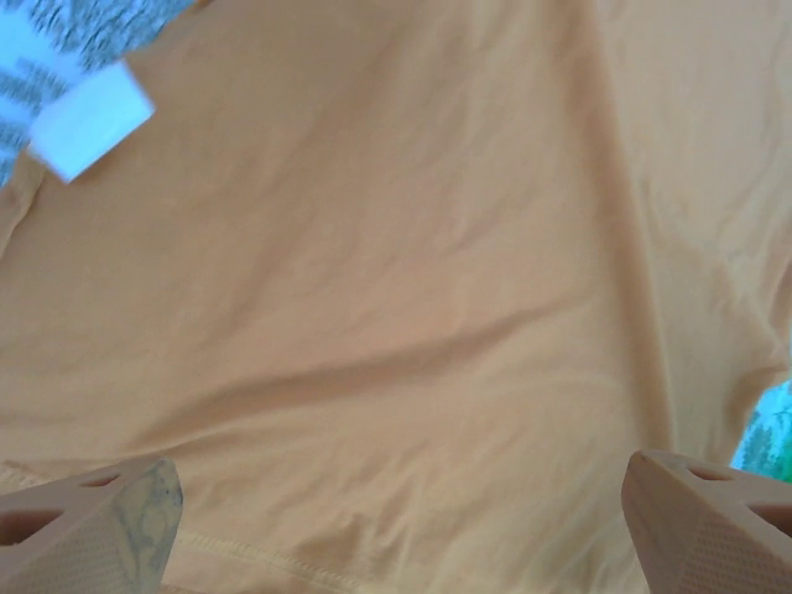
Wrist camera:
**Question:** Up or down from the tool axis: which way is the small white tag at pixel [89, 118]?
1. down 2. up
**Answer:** 2

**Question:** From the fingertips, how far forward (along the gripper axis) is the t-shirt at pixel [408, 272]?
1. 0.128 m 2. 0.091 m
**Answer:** 1

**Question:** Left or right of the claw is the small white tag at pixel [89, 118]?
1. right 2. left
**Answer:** 2

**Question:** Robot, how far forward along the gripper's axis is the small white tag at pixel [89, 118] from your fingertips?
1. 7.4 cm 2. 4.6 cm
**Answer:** 1

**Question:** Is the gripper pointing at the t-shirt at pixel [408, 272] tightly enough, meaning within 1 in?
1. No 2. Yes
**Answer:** 2

